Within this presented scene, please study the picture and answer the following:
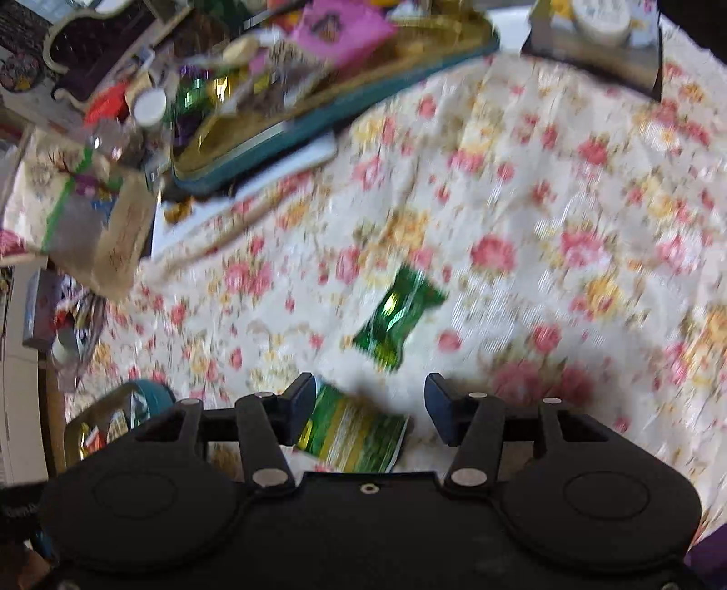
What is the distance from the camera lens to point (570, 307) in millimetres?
167

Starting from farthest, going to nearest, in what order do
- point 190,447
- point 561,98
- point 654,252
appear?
point 561,98
point 654,252
point 190,447

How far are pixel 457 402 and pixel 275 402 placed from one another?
0.185ft

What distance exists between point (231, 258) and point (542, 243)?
241 millimetres

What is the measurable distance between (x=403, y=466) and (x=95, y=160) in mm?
445

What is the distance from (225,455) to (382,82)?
11.90 inches

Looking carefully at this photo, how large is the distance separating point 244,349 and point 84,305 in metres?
0.281

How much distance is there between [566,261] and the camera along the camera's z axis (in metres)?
0.174

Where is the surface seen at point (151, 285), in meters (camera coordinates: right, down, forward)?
(-0.215, -0.013, 0.281)

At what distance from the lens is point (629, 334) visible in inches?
5.84

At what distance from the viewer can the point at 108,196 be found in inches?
11.27

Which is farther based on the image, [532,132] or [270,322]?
[270,322]

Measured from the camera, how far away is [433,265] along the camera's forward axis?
0.202 metres

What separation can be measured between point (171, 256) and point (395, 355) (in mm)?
223

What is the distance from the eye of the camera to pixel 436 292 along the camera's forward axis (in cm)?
19.7

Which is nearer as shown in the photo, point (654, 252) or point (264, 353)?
point (654, 252)

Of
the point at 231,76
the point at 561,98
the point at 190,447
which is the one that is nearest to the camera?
the point at 190,447

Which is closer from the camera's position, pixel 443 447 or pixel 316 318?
pixel 443 447

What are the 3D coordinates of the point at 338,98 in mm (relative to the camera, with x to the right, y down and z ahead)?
(-24, -144, 213)

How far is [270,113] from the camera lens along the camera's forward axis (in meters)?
0.209

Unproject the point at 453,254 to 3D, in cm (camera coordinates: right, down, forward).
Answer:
(4.8, -2.6, 19.6)

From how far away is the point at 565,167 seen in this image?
0.183m

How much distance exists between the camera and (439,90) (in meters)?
0.204
